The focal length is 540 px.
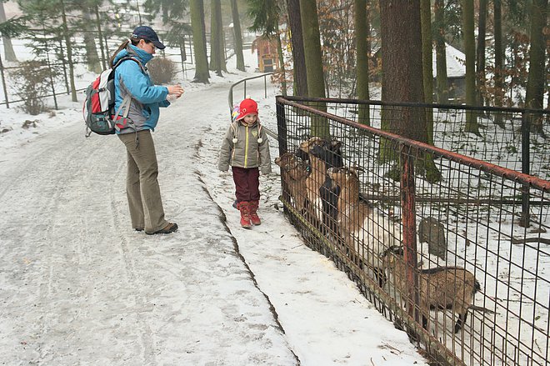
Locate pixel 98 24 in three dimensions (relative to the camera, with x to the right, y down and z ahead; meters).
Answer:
(-7.52, -6.75, 23.20)

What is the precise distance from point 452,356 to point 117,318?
90.1 inches

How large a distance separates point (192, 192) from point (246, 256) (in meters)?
2.04

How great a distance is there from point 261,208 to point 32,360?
4.38 meters

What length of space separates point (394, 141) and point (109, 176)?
18.7ft

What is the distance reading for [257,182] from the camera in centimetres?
661

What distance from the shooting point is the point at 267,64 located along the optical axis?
50.7m

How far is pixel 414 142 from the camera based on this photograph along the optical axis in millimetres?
3521

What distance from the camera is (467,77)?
16.9 m

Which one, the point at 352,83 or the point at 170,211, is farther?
the point at 352,83

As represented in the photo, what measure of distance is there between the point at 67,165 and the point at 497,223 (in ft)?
22.9

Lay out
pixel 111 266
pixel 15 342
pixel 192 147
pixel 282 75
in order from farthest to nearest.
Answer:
pixel 282 75 > pixel 192 147 > pixel 111 266 > pixel 15 342

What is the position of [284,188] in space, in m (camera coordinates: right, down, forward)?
(0.12, 0.07, 6.95)

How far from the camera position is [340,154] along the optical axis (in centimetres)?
552

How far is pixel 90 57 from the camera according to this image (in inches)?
1061

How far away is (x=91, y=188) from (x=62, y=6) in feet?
48.2

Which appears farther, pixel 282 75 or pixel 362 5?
pixel 282 75

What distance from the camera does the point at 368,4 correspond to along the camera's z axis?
20125mm

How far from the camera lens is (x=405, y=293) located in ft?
13.1

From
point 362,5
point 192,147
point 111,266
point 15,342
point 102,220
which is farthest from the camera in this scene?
point 362,5

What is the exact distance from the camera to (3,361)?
11.1 ft

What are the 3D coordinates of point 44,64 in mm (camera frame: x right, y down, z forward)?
(-7835, -4024, 18500)
